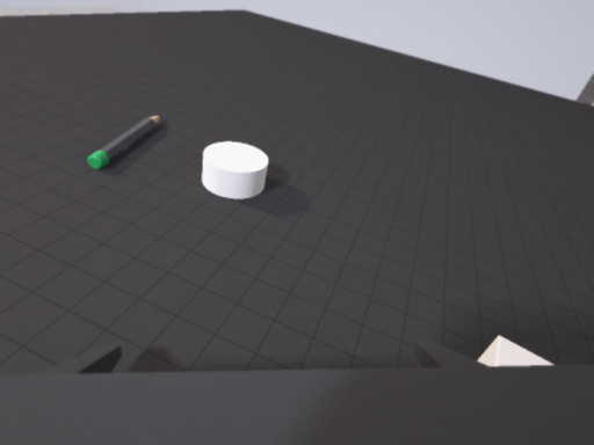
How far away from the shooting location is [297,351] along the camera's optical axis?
0.16 meters

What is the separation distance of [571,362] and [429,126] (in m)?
0.35

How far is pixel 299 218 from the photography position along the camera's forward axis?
9.49 inches

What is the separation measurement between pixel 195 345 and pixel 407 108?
18.94 inches

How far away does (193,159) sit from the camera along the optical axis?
0.28 meters

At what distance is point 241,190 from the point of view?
0.24 meters

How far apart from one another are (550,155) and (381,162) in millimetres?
286

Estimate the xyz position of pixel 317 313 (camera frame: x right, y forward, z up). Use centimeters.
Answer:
(1.0, 17.7, -4.5)

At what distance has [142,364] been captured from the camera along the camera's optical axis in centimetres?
13.9

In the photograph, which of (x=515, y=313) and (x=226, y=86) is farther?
(x=226, y=86)

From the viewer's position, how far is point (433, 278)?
0.22 m

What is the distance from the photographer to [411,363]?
0.538ft

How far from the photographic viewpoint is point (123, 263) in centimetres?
17.9

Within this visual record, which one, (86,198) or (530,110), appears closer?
(86,198)

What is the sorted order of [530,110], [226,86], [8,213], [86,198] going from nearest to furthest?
[8,213], [86,198], [226,86], [530,110]

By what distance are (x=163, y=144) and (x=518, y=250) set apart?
286 millimetres

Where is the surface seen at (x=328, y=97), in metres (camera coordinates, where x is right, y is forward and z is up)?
(0.044, 0.488, 0.171)
